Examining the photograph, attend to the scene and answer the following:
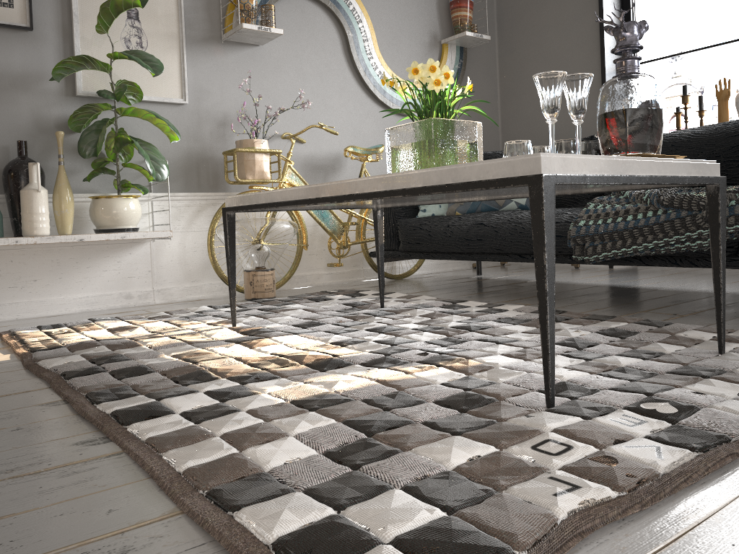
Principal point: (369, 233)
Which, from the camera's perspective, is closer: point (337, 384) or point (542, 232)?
point (542, 232)

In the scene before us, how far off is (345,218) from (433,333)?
2211mm

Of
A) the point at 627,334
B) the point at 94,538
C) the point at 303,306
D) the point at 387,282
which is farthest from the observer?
the point at 387,282

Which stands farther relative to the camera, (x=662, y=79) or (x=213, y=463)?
(x=662, y=79)

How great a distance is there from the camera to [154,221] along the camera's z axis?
3467mm

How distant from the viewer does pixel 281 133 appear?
3.94 metres

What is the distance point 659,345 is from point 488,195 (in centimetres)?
66

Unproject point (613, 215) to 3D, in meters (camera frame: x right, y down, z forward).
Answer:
(0.95, -0.07, 2.49)

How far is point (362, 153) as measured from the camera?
13.2 feet

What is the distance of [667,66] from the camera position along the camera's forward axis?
116 feet

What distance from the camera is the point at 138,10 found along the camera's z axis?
3405mm

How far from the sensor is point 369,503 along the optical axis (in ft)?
2.69

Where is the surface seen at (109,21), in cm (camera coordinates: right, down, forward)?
(-127, -104, 312)

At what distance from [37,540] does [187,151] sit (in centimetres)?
295

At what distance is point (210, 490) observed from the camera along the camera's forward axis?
35.8 inches

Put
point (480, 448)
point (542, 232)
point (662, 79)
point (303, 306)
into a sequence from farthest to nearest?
point (662, 79) → point (303, 306) → point (542, 232) → point (480, 448)

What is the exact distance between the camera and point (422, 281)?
3987 millimetres

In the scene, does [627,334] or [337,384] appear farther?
[627,334]

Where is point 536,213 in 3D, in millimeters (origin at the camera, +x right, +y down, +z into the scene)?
(316, -37, 1207)

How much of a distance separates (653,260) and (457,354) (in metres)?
1.06

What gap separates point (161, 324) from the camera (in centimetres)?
253

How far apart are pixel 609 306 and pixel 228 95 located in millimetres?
2393

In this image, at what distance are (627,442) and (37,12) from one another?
10.7 feet
